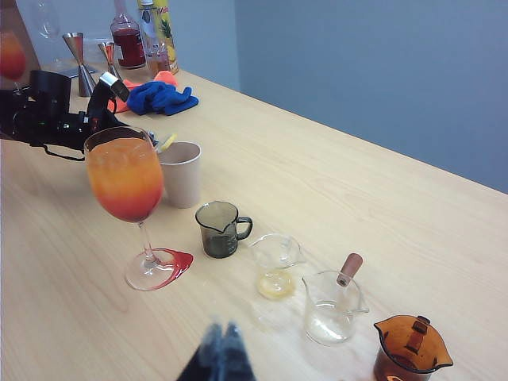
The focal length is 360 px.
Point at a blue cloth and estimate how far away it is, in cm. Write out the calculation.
Pixel: (160, 97)
Edges: (162, 82), (162, 113)
Span in the image = 113 - 82 = 31 px
Real span ≈ 7.8 cm
Depth = focal length * real span / span in the image = 360 * 7.8 / 31 = 90.6 cm
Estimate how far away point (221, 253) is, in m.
0.510
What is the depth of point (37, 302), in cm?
46.0
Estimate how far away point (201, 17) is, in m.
2.147
